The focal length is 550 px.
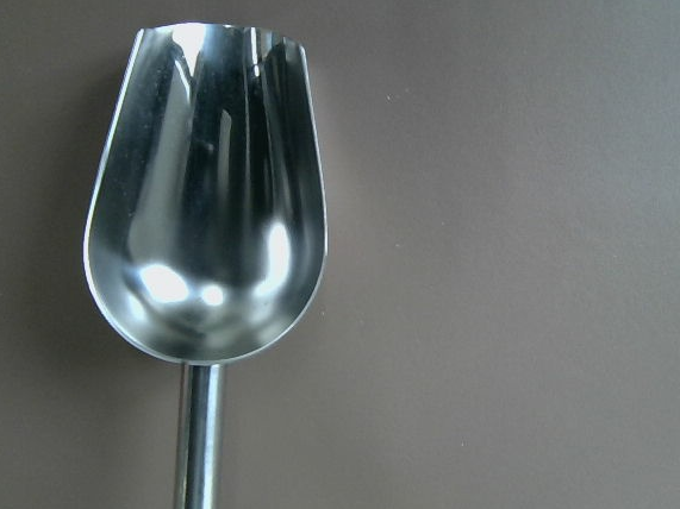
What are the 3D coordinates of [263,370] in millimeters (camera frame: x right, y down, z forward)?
(-38, 58, 274)

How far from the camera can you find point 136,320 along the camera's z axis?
9.10 inches

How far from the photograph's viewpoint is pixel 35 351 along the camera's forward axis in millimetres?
273

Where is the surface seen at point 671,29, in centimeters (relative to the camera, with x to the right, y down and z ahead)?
(15.4, -10.5, 25.1)

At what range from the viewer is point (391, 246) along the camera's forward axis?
0.265m

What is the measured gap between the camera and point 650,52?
25.3 cm

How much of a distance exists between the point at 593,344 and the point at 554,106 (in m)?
0.119

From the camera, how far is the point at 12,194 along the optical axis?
0.263 metres

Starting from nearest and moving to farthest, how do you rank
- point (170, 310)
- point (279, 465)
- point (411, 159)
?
1. point (170, 310)
2. point (411, 159)
3. point (279, 465)

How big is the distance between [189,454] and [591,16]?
0.921 ft

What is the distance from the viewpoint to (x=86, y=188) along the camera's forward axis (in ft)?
0.862

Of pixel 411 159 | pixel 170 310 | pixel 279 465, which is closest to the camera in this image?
pixel 170 310

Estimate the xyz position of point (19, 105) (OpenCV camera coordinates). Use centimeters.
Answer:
(-14.7, -6.9, 25.8)

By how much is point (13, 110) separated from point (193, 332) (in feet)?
0.440

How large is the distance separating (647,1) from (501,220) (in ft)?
0.391

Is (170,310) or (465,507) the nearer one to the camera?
(170,310)

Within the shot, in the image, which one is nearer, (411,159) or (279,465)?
(411,159)

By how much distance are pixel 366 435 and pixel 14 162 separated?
21.4 cm

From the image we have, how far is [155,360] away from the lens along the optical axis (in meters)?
0.273

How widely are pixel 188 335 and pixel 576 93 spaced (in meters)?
0.208

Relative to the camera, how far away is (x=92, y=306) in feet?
0.886

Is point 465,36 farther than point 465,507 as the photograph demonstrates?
No

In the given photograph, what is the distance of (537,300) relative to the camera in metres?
0.268
